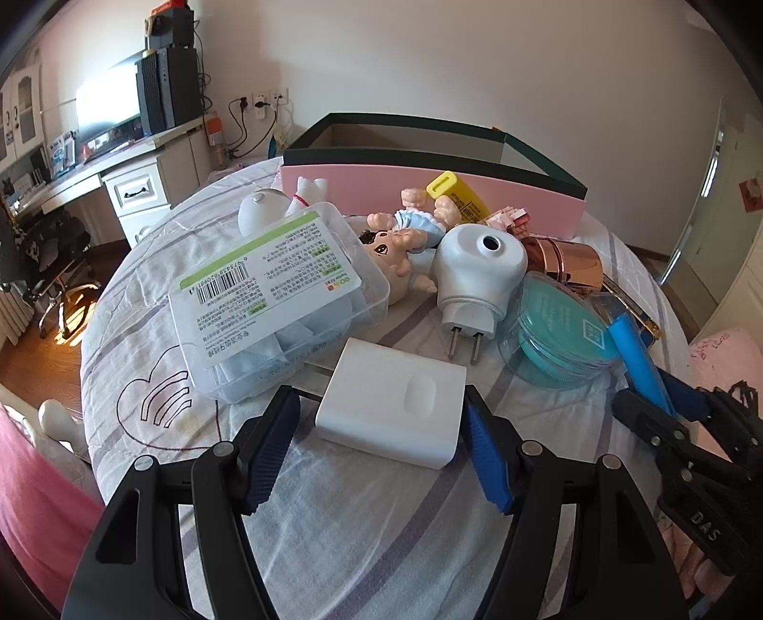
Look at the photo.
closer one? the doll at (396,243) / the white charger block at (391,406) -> the white charger block
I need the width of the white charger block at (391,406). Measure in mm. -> I'd say 49 mm.
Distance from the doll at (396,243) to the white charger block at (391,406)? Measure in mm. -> Estimated: 87 mm.
